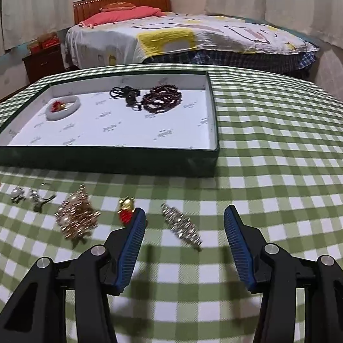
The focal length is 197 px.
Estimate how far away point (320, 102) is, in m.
0.343
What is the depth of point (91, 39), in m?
0.879
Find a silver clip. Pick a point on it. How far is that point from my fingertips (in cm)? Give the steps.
Where the fingertips would meet: at (186, 217), depth ≈ 12.9 cm
Silver clip: at (180, 225), depth ≈ 14.9 cm
Forward = object depth − fingertip depth = 14.9 − 12.9 = 2.0 cm
Right of the fingertips ≈ -0.4 cm
Down from the fingertips ≈ 1.3 cm
Distance = √(forward² + right² + down²) = √(2.0² + (-0.4)² + 1.3²) = 2.4 cm
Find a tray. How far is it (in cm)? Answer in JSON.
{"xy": [106, 157], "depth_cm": 17.3}
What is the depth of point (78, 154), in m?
0.173
